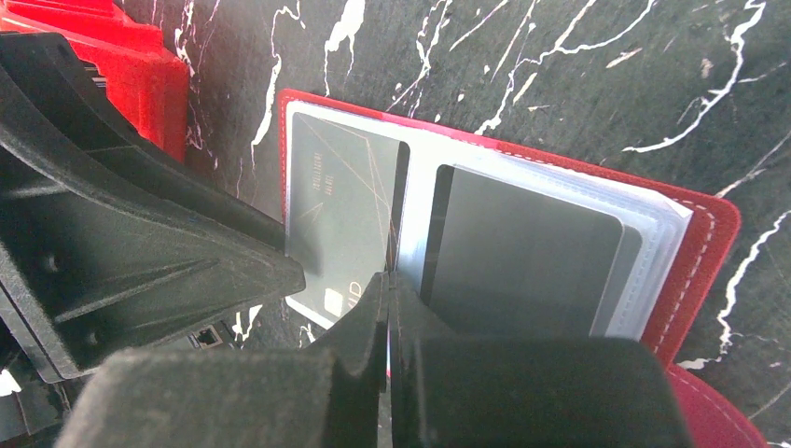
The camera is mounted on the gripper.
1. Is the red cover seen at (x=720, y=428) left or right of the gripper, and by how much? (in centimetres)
8cm right
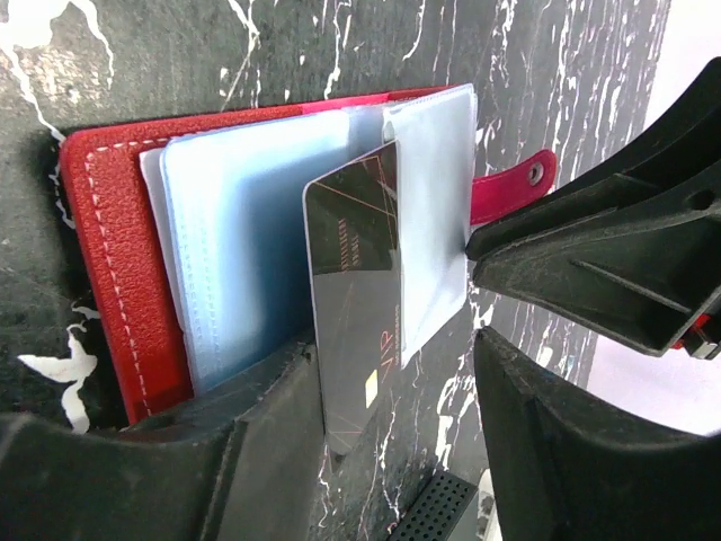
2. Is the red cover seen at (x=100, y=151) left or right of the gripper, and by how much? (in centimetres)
5cm left
